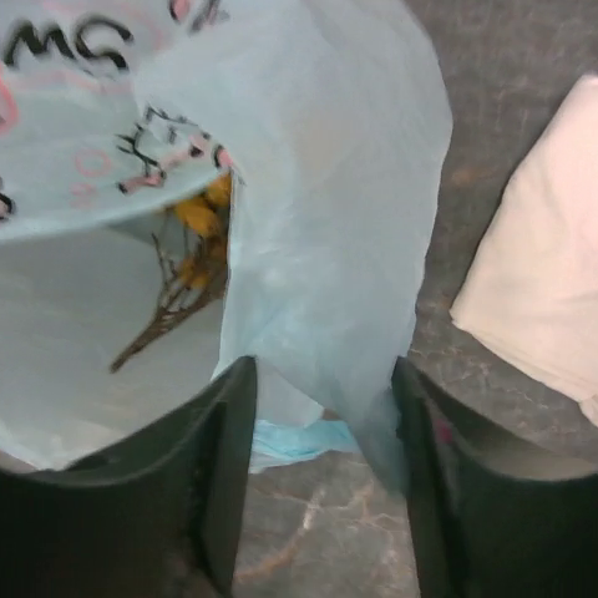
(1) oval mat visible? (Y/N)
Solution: N.
(2) Locate a white folded towel with one point. Not visible? Then just say "can't see it".
Solution: (596, 237)
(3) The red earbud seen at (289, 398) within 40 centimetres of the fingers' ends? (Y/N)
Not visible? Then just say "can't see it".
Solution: can't see it
